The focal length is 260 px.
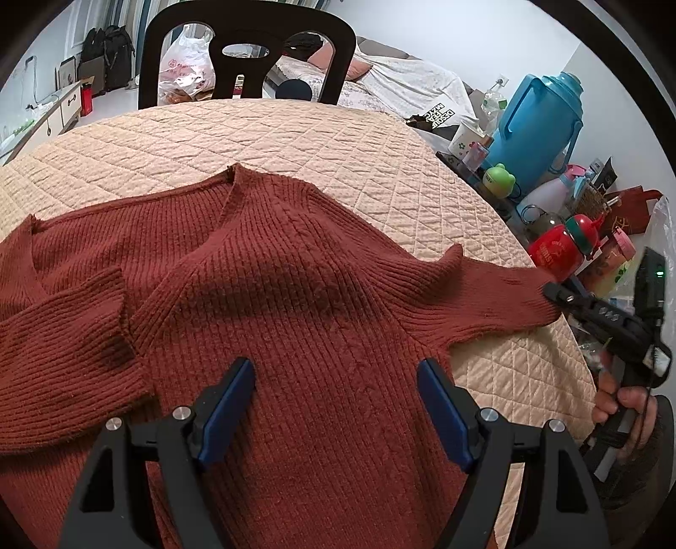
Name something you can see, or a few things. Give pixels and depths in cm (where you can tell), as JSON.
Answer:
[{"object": "peach quilted table cover", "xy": [296, 139], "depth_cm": 24.7}, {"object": "blue jug", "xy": [537, 127]}, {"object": "rust-red knitted sweater", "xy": [287, 296], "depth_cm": 12.7}, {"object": "black chair", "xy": [249, 55]}]

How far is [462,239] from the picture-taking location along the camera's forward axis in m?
0.248

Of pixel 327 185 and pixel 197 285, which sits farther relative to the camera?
pixel 327 185

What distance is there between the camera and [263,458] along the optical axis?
91 millimetres

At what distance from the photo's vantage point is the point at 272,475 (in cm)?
8.9

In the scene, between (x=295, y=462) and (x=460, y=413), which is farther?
(x=295, y=462)

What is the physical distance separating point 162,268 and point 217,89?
0.425m

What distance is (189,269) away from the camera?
0.380 feet

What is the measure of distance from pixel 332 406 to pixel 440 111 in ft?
5.939

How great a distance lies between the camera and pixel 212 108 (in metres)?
0.242

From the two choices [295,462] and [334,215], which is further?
[334,215]

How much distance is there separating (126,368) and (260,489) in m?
0.078

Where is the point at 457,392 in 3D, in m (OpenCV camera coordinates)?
(0.046, 0.038, 0.083)

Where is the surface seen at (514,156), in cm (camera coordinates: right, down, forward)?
(37.3, -27.7, 38.4)

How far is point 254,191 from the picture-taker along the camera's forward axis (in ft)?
0.546

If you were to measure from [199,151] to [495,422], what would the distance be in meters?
0.273

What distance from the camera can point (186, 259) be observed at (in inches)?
4.79

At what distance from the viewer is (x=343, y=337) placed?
13.0 centimetres
